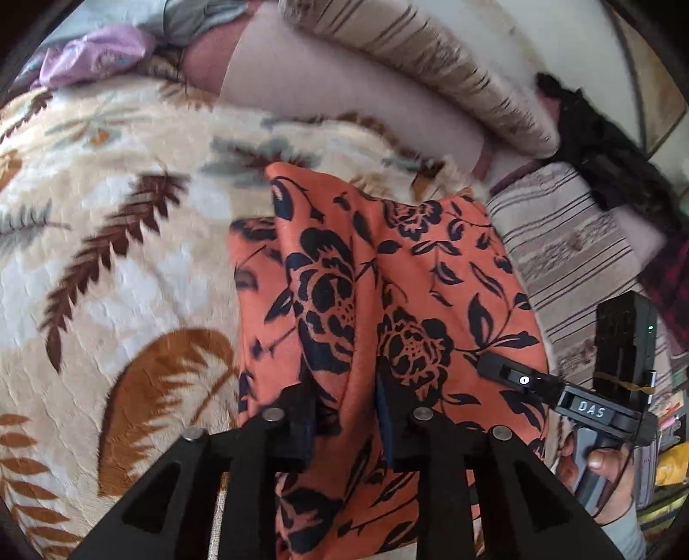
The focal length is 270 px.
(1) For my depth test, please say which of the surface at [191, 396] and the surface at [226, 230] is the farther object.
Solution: The surface at [226, 230]
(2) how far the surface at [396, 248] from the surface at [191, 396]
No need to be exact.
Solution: 17 cm
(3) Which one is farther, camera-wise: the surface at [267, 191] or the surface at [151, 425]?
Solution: The surface at [267, 191]
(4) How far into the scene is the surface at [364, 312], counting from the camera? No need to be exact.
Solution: 12 cm
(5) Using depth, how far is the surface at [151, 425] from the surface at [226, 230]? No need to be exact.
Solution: 16 cm
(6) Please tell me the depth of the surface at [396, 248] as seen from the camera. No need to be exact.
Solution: 18 cm
